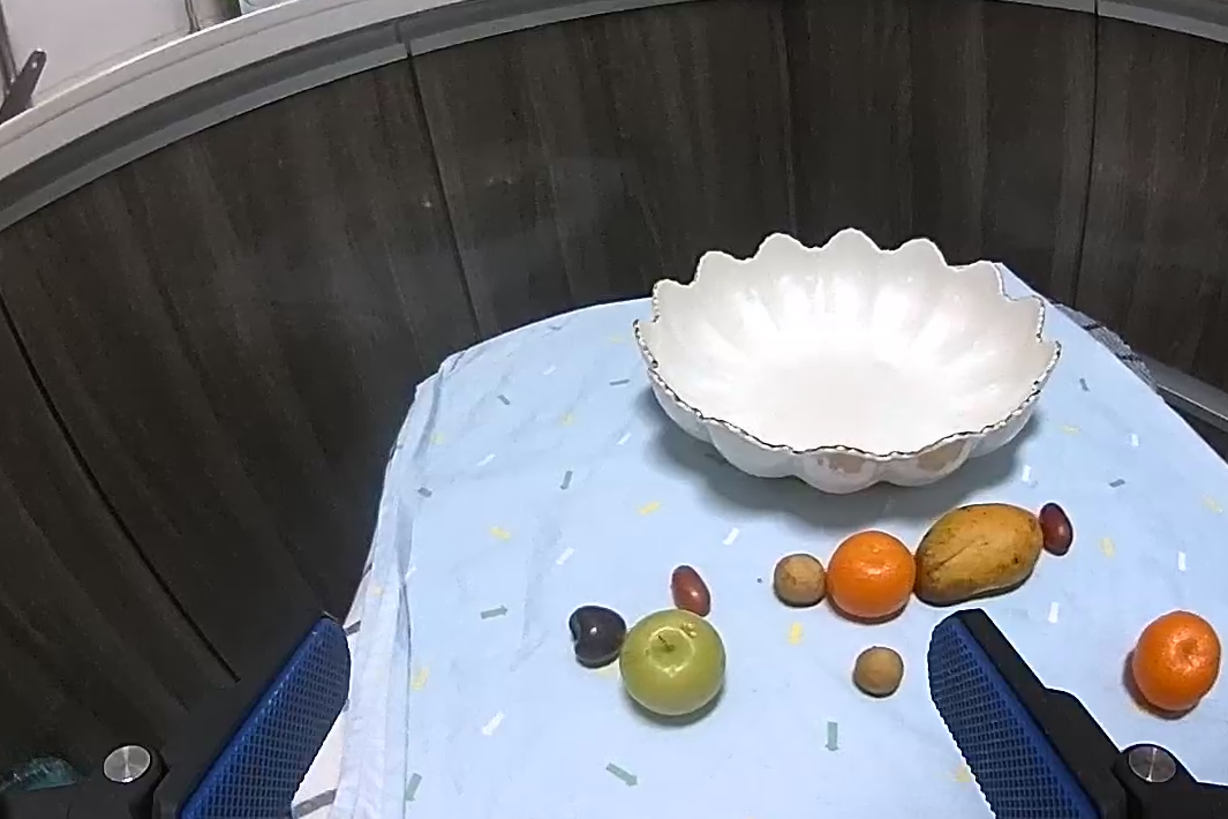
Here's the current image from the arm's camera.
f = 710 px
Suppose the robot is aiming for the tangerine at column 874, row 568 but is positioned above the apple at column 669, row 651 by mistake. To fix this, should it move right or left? right
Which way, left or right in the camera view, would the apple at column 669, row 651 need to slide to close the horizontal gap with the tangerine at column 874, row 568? right
